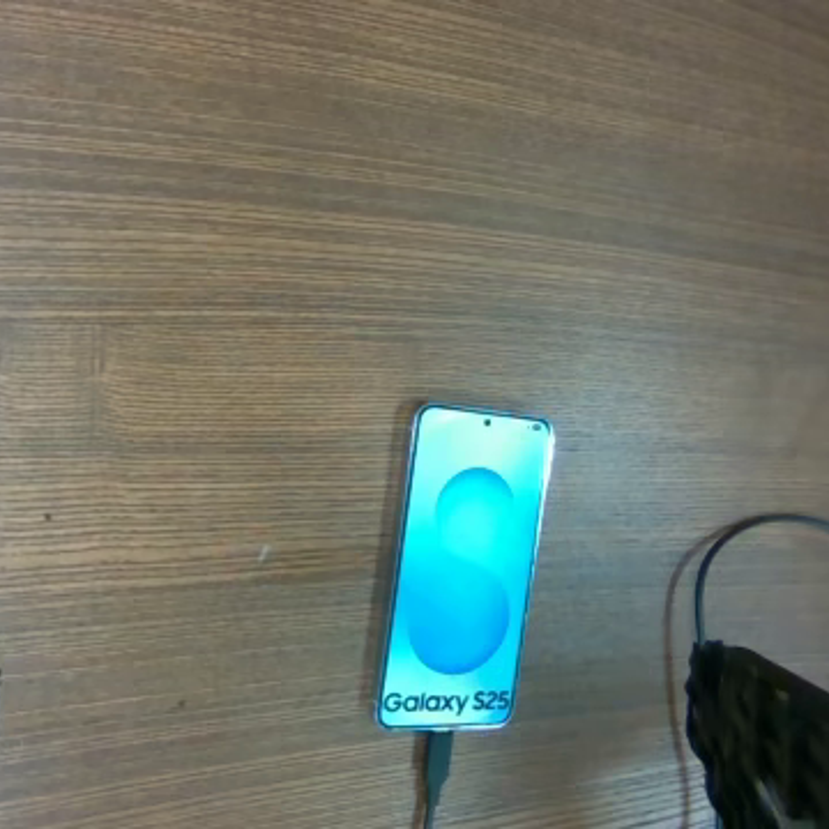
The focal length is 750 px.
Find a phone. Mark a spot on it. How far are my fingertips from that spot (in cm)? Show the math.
Where the fingertips would meet: pixel (348, 681), depth ≈ 9.5 cm
Phone: pixel (480, 450), depth ≈ 33.5 cm
Forward = object depth − fingertip depth = 33.5 − 9.5 = 24.0 cm
Right of the fingertips ≈ 5.6 cm
Down from the fingertips ≈ -1.9 cm
Total distance = √(forward² + right² + down²) = √(24.0² + 5.6² + (-1.9)²) = 24.7 cm
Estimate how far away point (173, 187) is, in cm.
29.1
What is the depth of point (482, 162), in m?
0.337
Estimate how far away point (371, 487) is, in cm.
32.8
